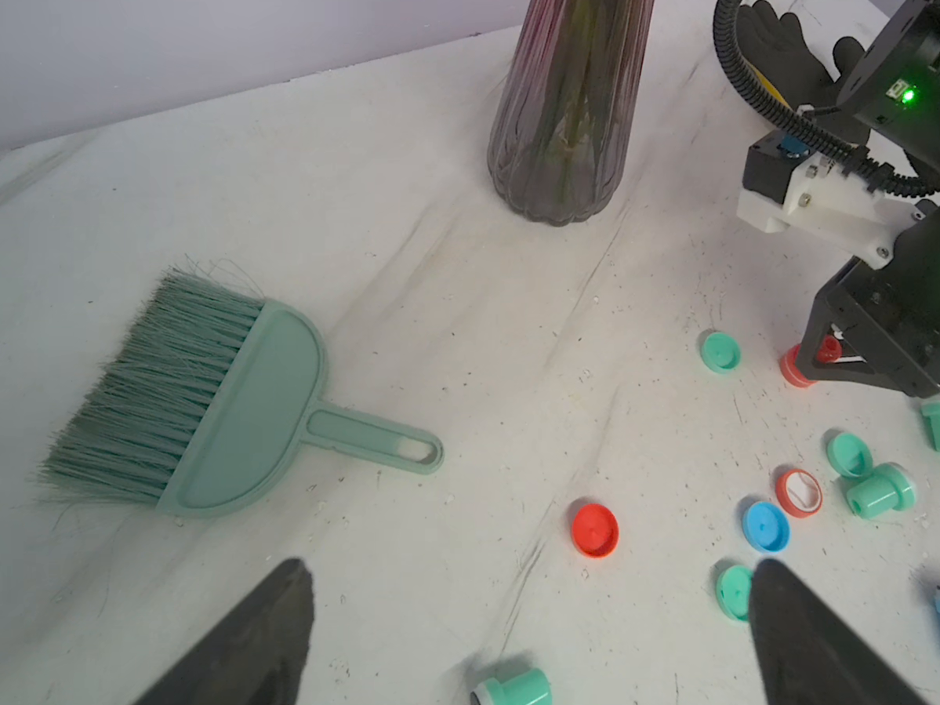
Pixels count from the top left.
(1) Measure how far the mint-green hand brush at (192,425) is from the gripper's fingertips.
Solution: The straight-line distance between the gripper tips and the mint-green hand brush is 272 millimetres.
